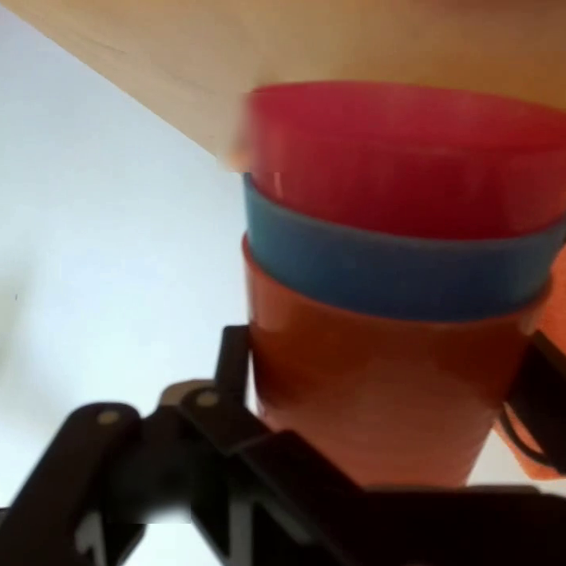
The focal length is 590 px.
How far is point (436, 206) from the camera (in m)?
0.104
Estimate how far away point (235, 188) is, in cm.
68.5
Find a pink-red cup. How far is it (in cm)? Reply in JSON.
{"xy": [417, 160], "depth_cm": 10.0}
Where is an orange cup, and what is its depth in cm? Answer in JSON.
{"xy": [385, 391], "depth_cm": 12.5}
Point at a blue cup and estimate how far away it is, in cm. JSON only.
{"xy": [402, 272], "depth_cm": 11.0}
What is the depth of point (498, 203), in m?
0.104
